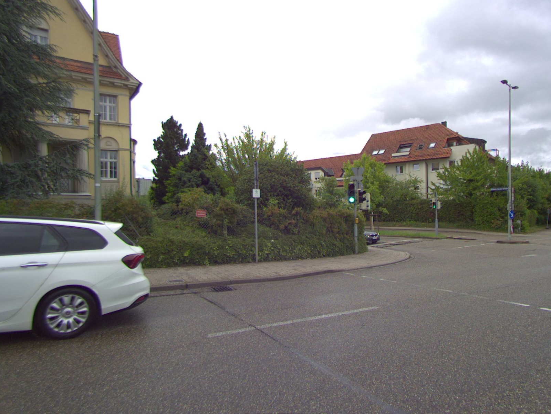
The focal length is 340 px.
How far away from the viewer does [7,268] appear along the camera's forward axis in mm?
3957

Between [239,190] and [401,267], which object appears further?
[239,190]

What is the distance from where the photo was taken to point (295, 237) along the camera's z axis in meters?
11.9

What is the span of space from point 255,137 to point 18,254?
14.9m

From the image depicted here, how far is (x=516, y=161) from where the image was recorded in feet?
166

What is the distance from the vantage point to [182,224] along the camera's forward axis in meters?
11.9

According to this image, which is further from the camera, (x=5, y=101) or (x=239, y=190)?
(x=239, y=190)

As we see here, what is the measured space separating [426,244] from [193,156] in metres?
14.8

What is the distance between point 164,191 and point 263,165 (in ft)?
36.8

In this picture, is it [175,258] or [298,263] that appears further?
[298,263]

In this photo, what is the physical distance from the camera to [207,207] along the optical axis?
38.5ft

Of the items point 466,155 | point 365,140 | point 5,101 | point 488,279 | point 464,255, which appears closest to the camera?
point 488,279

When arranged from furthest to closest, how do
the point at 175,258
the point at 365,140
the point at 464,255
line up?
the point at 365,140 → the point at 464,255 → the point at 175,258

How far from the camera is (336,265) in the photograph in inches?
401

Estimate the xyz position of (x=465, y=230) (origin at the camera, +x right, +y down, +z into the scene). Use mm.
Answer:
(18163, 2162, 31935)

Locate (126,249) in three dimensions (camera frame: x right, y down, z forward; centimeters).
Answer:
(-202, 55, 467)

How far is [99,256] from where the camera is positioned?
4462mm

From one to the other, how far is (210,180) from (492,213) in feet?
97.2

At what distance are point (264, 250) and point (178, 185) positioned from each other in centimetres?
1013

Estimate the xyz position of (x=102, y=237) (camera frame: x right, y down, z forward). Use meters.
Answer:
(-2.30, 0.39, 4.59)

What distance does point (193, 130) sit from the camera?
20.3m

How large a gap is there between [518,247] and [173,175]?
19.4m

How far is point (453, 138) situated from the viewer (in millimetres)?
46527
